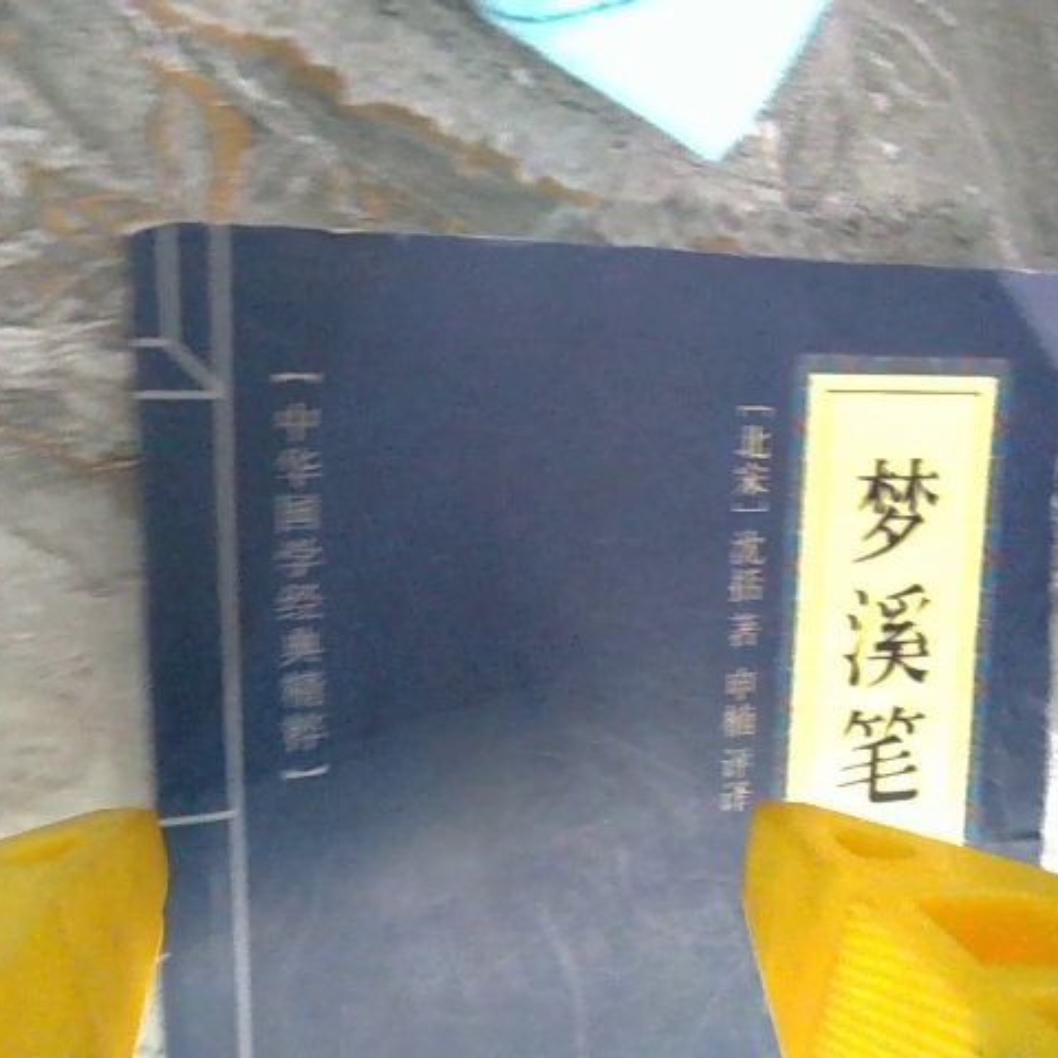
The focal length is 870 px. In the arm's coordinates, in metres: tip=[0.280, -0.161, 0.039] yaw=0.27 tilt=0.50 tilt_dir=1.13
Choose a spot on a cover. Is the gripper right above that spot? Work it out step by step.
Cover: at (560, 596)
Spot straight below the gripper: (412, 807)
Offset right in the picture ~ 0.020 m
Offset up in the picture ~ 0.026 m
Picture right, in the arm's axes = (cos(yaw), sin(yaw)) = (cos(0.27), sin(0.27)) = (0.964, 0.267)
Picture up, in the arm's axes = (-sin(yaw), cos(yaw)) = (-0.267, 0.964)
Move = offset right * picture right + offset up * picture up = 0.020 * (0.964, 0.267) + 0.026 * (-0.267, 0.964) = (0.012, 0.030) m
New position = tip + move = (0.280, -0.161) + (0.012, 0.030) = (0.292, -0.131) m
Distance to move = sqrt(0.012**2 + 0.030**2) = 0.032 m
Lined up (within 0.02 m)? 0.032 >= 0.02, so no
